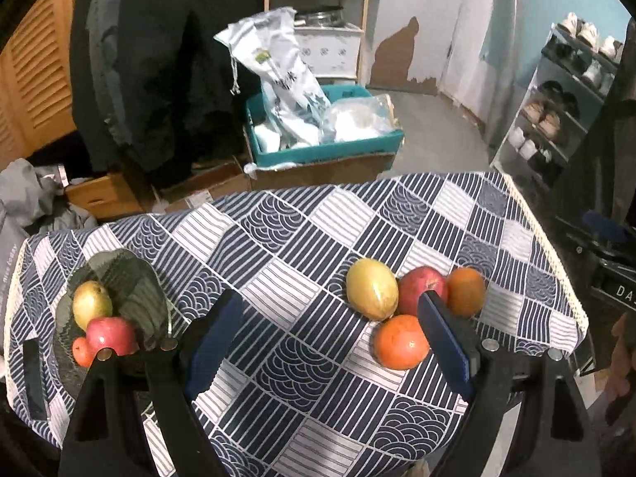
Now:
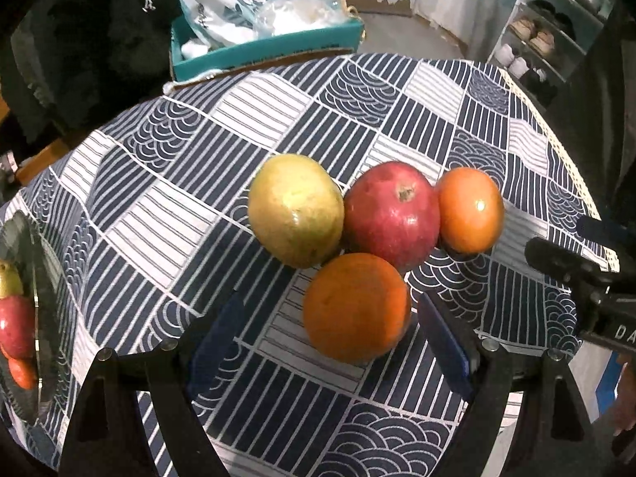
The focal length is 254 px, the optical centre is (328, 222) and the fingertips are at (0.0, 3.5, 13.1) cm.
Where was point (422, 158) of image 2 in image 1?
[440, 257]
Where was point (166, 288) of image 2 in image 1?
[286, 329]
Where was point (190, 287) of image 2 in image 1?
[303, 329]
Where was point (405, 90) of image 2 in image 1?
[434, 206]
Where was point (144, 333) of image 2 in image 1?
[270, 356]
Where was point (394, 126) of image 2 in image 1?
[425, 234]
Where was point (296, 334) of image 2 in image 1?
[366, 358]
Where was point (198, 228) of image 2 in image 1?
[307, 295]
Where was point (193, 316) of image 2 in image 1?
[305, 346]
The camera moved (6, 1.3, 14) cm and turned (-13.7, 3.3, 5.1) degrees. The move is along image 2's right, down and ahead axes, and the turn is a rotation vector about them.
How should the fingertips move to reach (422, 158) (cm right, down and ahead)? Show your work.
Match in image 1: (440, 257)
Lens distortion: too large to triangulate
Depth by eye ≈ 23.0 cm
Right of the camera ≈ 9.1 cm
Down from the camera ≈ -6.2 cm
From the fingertips = (right, down, depth) − fingertips = (9.1, -6.2, 23.0) − (0.0, 3.5, 13.1) = (9.1, -9.7, 9.9) cm
Between the fingers? no
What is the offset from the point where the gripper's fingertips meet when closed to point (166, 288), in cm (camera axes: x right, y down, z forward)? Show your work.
Match in image 1: (286, 329)
Lens distortion: too large to triangulate
Depth by eye ≈ 15.0 cm
Right of the camera ≈ -11.6 cm
Down from the camera ≈ 4.7 cm
From the fingertips = (right, down, depth) − fingertips = (-11.6, 4.7, 15.0) − (0.0, 3.5, 13.1) = (-11.6, 1.2, 1.9) cm
Between the fingers? no
